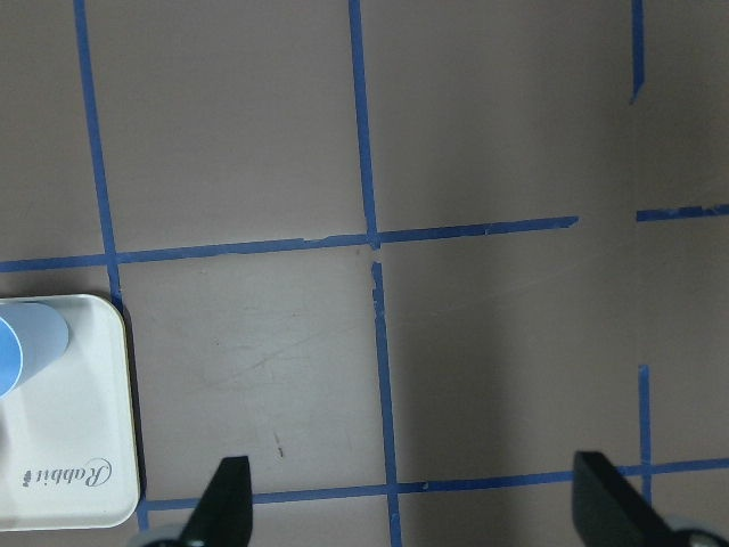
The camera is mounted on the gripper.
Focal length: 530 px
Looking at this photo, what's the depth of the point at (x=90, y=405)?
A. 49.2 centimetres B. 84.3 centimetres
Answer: A
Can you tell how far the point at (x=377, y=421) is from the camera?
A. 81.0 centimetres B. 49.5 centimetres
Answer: B
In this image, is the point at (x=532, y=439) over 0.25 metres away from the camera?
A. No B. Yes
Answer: B
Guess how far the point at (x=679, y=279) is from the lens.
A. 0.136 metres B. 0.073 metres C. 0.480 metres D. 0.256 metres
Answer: C
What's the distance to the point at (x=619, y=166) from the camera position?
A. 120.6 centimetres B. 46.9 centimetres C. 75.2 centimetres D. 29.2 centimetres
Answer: B
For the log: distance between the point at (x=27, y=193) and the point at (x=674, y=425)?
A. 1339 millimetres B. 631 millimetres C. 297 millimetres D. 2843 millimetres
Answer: B
